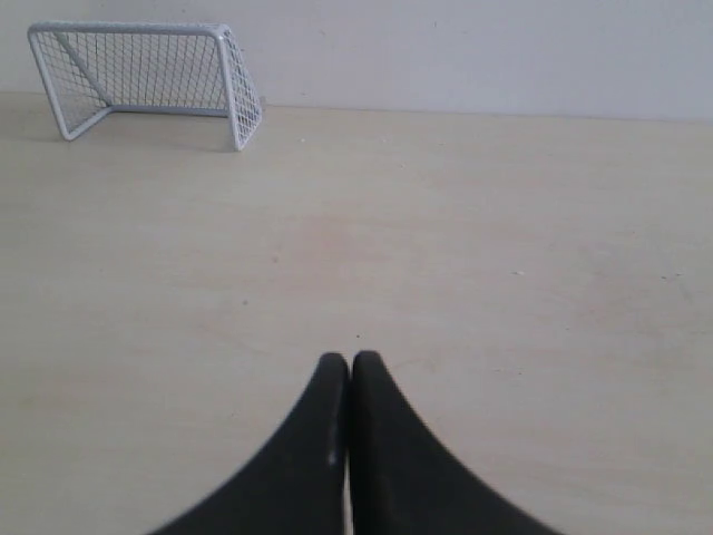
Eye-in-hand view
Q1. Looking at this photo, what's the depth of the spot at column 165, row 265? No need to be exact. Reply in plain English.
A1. That's 430 mm.

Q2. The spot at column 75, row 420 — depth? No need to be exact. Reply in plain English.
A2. Approximately 314 mm.

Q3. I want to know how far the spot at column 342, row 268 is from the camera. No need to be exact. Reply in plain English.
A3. Around 425 mm.

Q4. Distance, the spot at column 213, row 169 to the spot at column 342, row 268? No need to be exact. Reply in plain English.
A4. 211 mm

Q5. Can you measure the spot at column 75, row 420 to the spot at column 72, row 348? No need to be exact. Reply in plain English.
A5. I get 62 mm.

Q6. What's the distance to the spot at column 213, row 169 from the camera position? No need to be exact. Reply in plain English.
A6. Depth: 558 mm.

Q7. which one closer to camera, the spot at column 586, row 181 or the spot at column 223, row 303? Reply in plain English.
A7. The spot at column 223, row 303 is closer.

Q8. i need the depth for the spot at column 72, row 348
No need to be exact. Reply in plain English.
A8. 361 mm or so.

